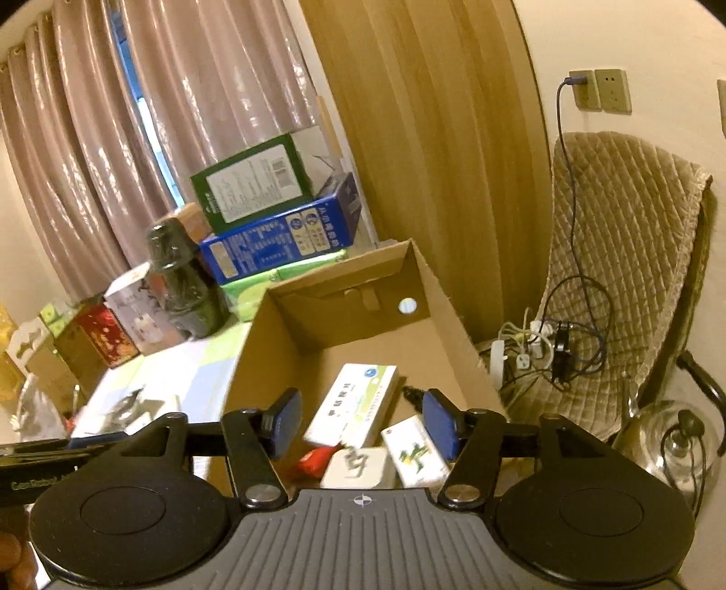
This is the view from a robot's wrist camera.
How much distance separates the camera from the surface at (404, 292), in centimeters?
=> roughly 47.0 cm
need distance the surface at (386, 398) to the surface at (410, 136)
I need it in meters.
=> roughly 0.566 m
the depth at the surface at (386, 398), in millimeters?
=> roughly 373 mm
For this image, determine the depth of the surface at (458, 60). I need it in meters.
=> roughly 0.574 m
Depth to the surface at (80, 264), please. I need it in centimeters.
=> roughly 139.4 cm
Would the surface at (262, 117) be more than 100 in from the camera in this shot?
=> no
